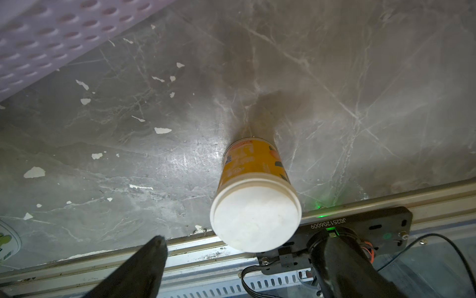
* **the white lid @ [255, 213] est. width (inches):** 2.6
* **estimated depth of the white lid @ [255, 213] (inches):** 4.7
